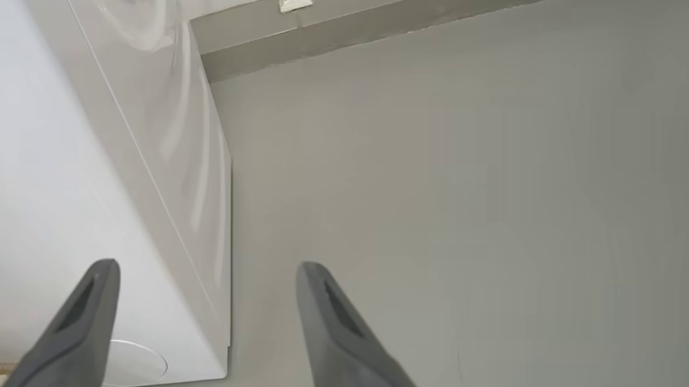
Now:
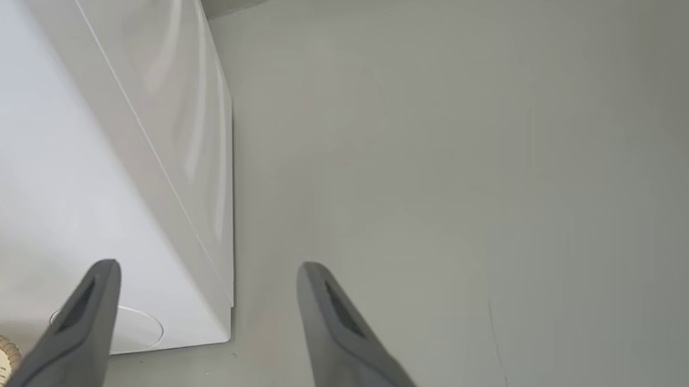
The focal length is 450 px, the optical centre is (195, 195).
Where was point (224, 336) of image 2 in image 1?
[222, 372]
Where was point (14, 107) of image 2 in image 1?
[60, 174]
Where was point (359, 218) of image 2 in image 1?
[344, 267]
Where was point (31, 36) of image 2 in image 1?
[79, 124]
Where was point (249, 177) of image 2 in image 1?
[246, 227]
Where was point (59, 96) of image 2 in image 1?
[96, 166]
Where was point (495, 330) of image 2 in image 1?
[460, 369]
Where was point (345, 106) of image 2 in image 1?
[333, 166]
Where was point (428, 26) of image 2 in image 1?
[407, 97]
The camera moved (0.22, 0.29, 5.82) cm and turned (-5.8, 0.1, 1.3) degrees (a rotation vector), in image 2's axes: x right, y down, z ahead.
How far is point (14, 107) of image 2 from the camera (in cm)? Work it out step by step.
Match in image 1: (60, 174)
Lens distortion: small
With the camera's turn undone = (60, 174) rotated by (5.8, -0.1, -1.3) degrees = (57, 131)
Disparity in x = 57 − 14 = 43 px
Pixels from centre = 57 − 195 = -138 px
Depth = (focal length × move right − pixels from centre × move ahead) ÷ disparity = (450 × 0.22 − (-138) × 5.82) ÷ 43 = (99 − (-803.16)) ÷ 43 = 902.16 ÷ 43 = 21.0 cm
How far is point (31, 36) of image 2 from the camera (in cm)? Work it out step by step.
Match in image 1: (79, 124)
Lens distortion: small
With the camera's turn undone = (79, 124) rotated by (5.8, -0.1, -1.3) degrees = (74, 79)
Disparity in x = 74 − 31 = 43 px
Pixels from centre = 74 − 195 = -121 px
Depth = (focal length × move right − pixels from centre × move ahead) ÷ disparity = (450 × 0.22 − (-121) × 5.82) ÷ 43 = (99 − (-704.22)) ÷ 43 = 803.22 ÷ 43 = 18.7 cm
